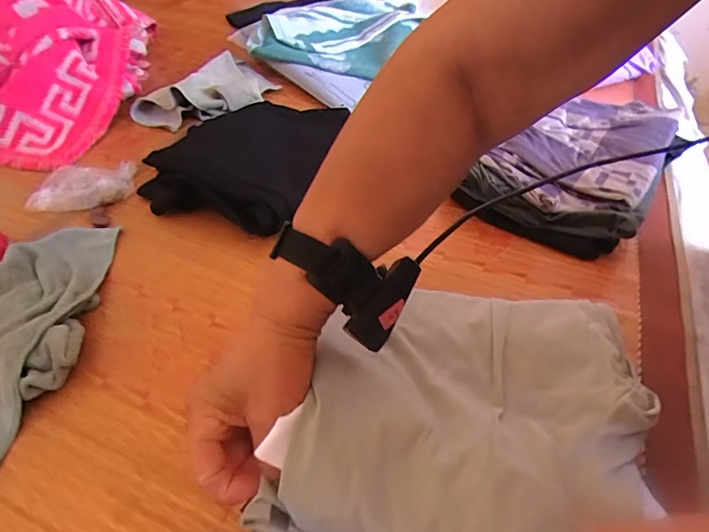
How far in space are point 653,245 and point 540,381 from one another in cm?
30.6

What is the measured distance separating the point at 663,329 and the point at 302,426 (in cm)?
41.9

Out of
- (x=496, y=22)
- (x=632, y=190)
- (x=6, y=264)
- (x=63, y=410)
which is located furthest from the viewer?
(x=632, y=190)

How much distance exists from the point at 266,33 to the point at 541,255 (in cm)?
73.5

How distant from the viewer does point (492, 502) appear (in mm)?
264

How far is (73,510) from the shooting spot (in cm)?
34.6

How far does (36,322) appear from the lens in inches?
16.55

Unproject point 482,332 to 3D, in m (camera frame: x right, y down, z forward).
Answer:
(0.111, 0.058, 0.387)

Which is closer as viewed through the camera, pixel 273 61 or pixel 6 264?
pixel 6 264

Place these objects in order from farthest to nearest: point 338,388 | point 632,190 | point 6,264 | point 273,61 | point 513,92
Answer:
point 273,61 > point 632,190 > point 6,264 > point 338,388 > point 513,92

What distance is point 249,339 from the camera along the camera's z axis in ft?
0.92

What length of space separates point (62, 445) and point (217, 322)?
168 mm

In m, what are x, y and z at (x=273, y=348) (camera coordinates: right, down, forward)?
(-0.049, 0.051, 0.272)

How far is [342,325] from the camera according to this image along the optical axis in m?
0.34

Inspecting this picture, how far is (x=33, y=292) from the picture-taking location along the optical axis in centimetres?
45.8

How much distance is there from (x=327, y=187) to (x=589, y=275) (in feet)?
1.26

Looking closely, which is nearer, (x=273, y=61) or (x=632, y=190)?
(x=632, y=190)

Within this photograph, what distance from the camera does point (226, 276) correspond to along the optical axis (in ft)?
1.74

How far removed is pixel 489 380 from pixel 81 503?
0.34 metres

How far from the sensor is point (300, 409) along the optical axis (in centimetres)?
27.1

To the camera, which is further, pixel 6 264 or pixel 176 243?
pixel 176 243

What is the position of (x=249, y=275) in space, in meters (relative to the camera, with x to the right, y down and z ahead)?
(-0.124, 0.012, 0.529)

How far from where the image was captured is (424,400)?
322 millimetres
